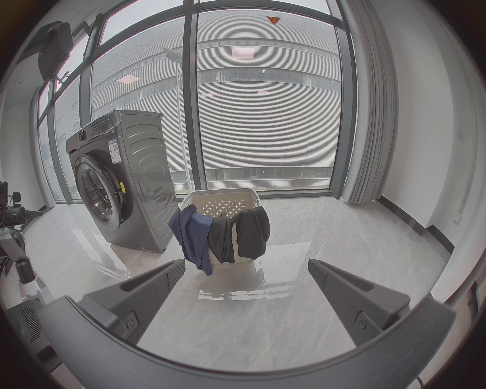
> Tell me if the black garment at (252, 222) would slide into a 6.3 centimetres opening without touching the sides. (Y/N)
N
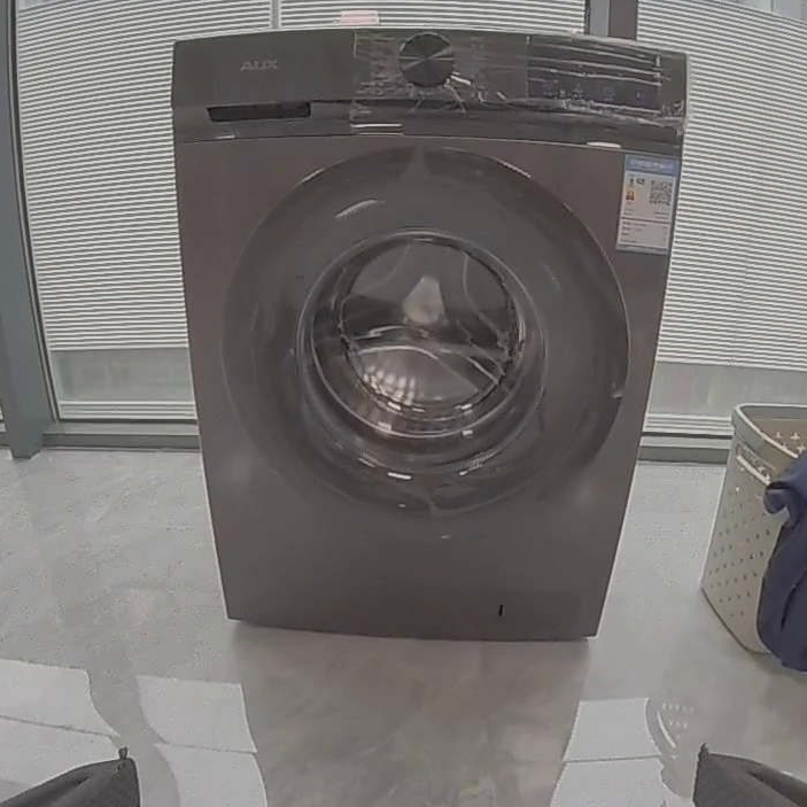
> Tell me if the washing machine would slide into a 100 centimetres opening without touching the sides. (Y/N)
Y
